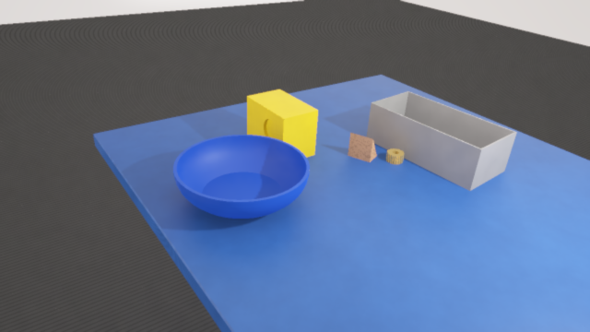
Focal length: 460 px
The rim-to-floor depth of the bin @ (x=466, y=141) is 8cm.
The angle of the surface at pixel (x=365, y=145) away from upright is 0°.
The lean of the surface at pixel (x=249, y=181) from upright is 90°.
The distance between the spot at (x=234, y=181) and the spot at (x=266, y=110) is 15cm.
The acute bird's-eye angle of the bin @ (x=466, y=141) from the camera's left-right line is 50°.
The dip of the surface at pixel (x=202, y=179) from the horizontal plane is 35°.
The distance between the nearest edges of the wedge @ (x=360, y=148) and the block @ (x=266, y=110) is 6cm.
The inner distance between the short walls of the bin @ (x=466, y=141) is 24cm.
